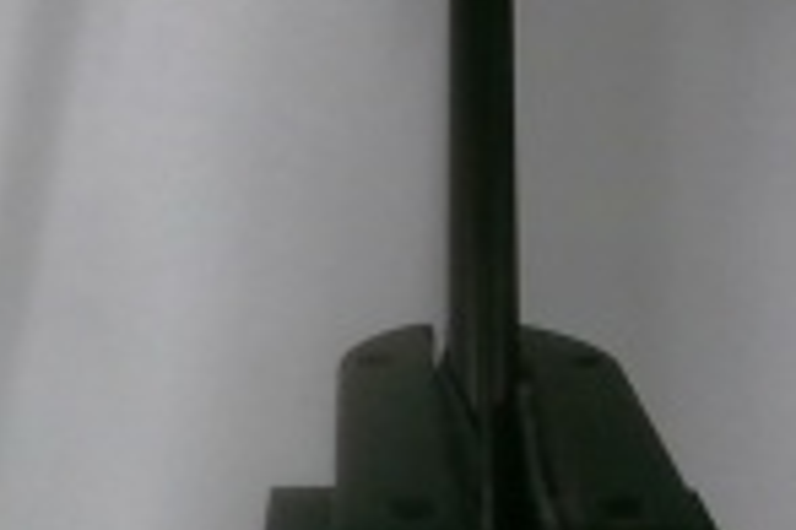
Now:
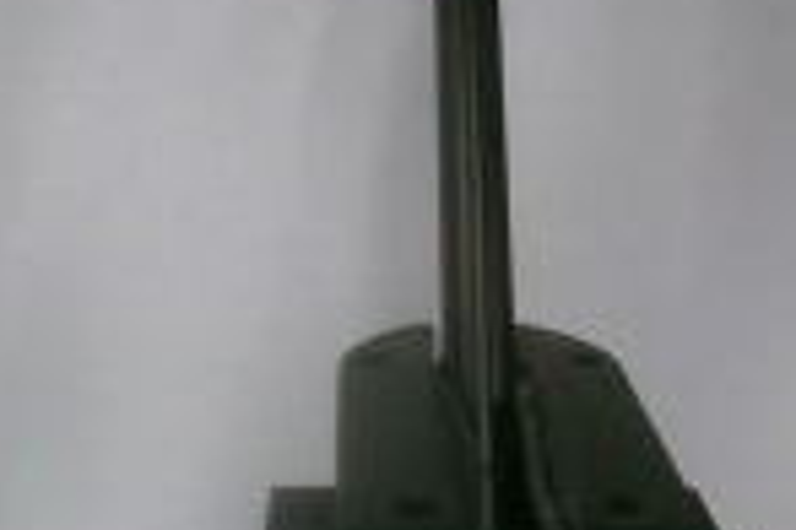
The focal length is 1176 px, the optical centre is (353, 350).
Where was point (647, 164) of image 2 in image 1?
[631, 148]
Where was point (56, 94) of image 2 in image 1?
out of view
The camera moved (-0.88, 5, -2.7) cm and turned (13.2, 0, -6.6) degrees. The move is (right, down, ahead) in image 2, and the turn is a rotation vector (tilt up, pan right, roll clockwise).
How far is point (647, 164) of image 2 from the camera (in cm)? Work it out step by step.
In image 1: (631, 148)
Lens distortion: small
Without the rotation = (631, 148) rotated by (-13.2, 0, 6.6) degrees = (634, 453)
Disparity in y = 453 - 164 = 289 px
Pixels from centre = 453 - 350 = 103 px
Depth = (focal length × move down - pixels from centre × move ahead) / disparity = (1176 × 5 - 103 × (-2.7)) / 289 = (5880 - (-278.1)) / 289 = 6158.1 / 289 = 21.3 cm
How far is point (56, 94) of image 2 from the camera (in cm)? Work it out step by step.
In image 1: out of view, so can't triangulate
Depth ≈ 18.5 cm
